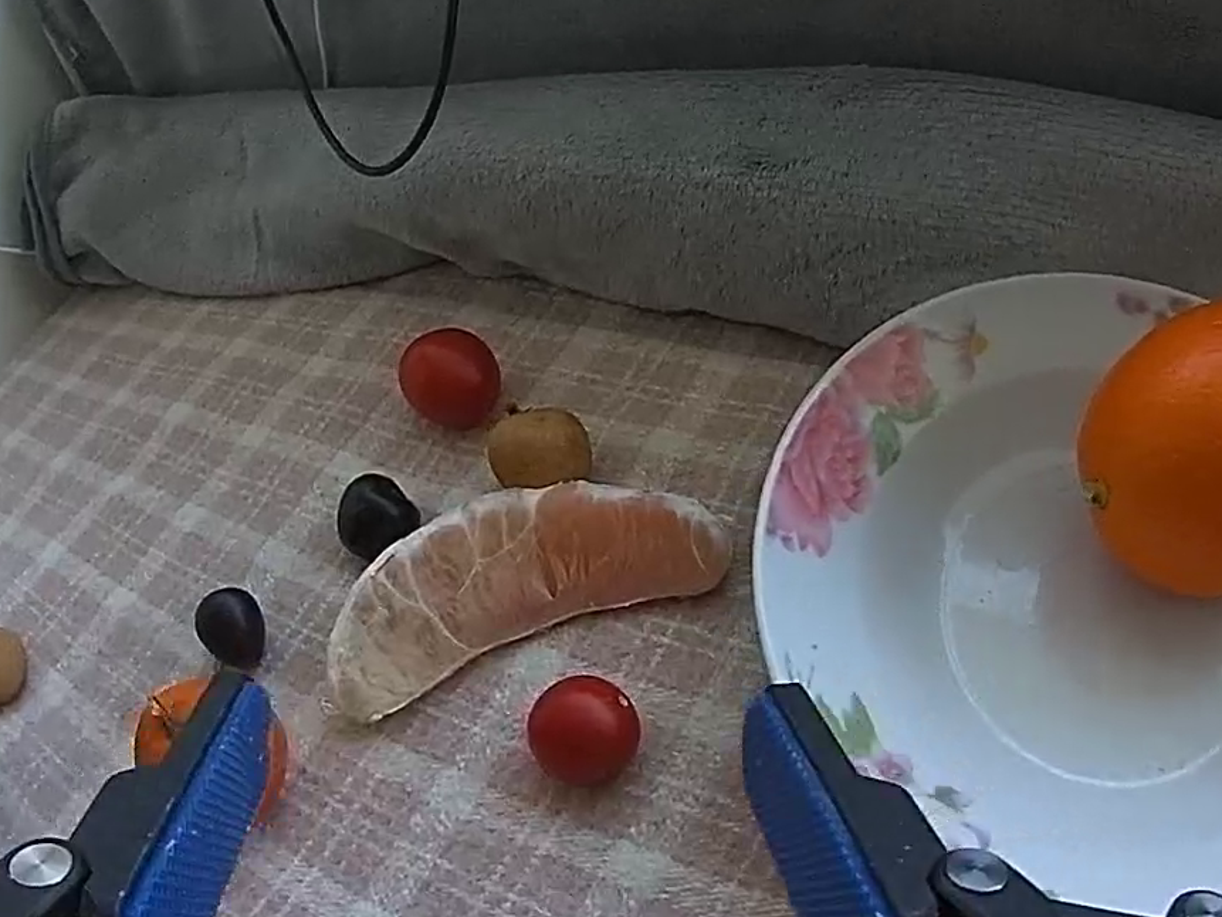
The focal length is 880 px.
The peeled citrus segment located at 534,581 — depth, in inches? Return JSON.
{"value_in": 8.7}
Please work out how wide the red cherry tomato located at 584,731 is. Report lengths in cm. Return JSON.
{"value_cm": 2.6}
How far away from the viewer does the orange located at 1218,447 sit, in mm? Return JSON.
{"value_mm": 131}
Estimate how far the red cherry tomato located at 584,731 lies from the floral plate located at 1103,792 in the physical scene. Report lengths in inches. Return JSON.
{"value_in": 4.6}
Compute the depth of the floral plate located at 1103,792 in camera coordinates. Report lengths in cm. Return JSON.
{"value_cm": 14.2}
